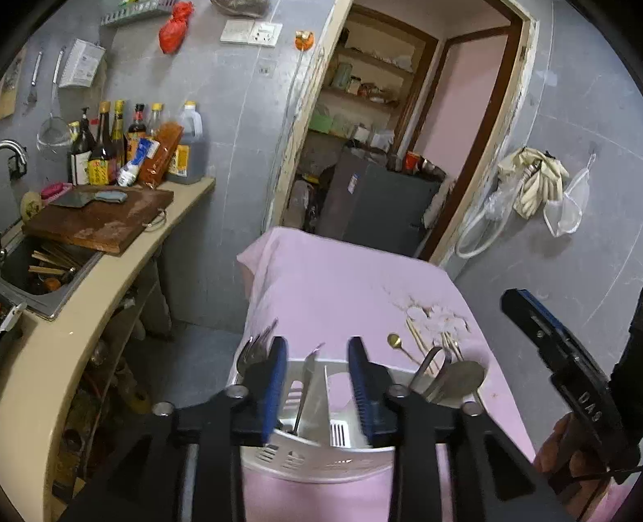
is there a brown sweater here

No.

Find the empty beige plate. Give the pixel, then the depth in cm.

I don't see the empty beige plate anywhere in the frame.

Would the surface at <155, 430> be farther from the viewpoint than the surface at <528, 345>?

No.

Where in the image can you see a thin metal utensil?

<308, 370>

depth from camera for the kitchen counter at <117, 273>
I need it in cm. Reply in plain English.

Somewhere near 31.4 centimetres.

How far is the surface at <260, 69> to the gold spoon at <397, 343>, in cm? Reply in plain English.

I get 78.4 centimetres.

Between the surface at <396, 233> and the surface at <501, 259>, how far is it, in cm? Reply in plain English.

Estimated: 64.4 centimetres.

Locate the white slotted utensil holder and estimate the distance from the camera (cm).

<321, 456>, 13.6 centimetres

